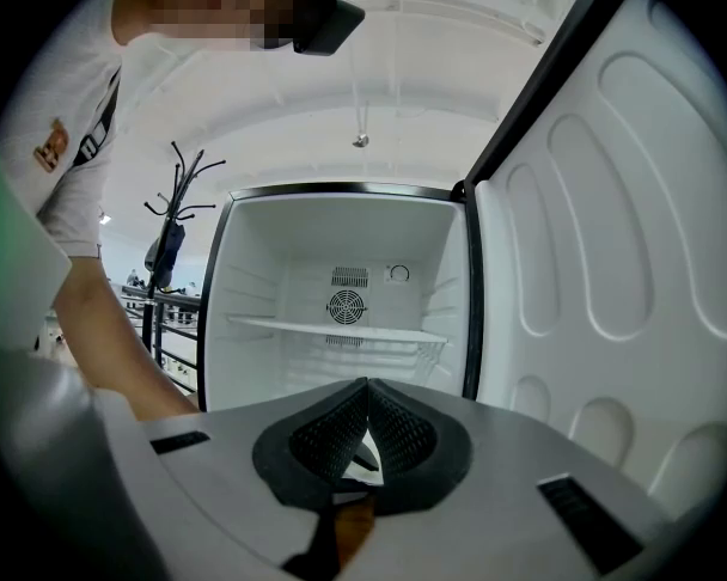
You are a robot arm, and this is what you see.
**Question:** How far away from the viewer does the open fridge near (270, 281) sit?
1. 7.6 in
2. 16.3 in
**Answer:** 2.

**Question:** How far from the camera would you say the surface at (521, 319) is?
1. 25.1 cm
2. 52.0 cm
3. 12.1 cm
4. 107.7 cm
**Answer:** 3.

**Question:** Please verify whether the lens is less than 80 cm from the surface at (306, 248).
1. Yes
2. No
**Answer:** 1.

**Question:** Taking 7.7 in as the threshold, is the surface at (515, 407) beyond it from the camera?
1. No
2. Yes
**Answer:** 1.

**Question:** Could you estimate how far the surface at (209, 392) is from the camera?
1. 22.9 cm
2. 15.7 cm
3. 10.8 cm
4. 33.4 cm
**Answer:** 1.

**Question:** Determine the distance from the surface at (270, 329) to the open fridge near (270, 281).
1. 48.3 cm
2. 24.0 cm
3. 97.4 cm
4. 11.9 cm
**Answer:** 4.

